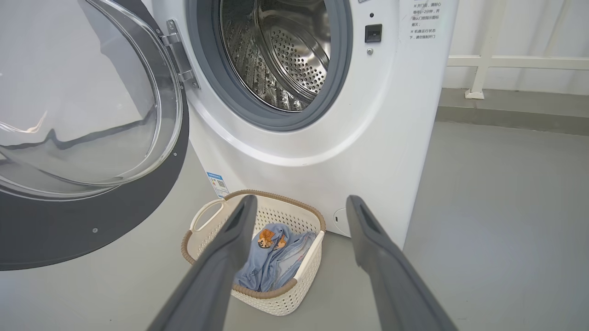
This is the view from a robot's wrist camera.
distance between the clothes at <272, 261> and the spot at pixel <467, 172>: 0.656 meters
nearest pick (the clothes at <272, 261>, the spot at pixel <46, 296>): the clothes at <272, 261>
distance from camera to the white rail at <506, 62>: 0.812 meters
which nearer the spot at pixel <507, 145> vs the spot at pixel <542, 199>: the spot at pixel <542, 199>
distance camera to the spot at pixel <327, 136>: 0.418 meters
